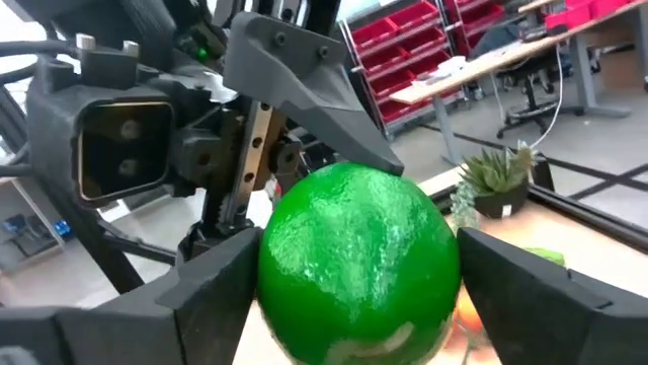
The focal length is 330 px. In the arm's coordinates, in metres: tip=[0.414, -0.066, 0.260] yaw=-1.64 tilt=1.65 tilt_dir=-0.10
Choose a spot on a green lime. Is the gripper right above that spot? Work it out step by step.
Green lime: pixel (360, 279)
Spot straight below the gripper: (357, 239)
Offset right in the picture ≈ 0.000 m
Offset up in the picture ≈ -0.031 m
Picture right, in the arm's axes = (cos(yaw), sin(yaw)) = (cos(-1.64), sin(-1.64)) = (-0.069, -0.998)
Picture up, in the arm's axes = (-sin(yaw), cos(yaw)) = (0.998, -0.069)
Move = offset right × picture right + offset up × picture up = 0.000 × (-0.069, -0.998) + (-0.031) × (0.998, -0.069) = (-0.031, 0.002) m
Goal = tip + move = (0.414, -0.066) + (-0.031, 0.002) = (0.383, -0.064) m
Length of the move = √((-0.031)² + 0.002²) = 0.031 m
Lined up (within 0.02 m)? 0.031 ≥ 0.02, so no
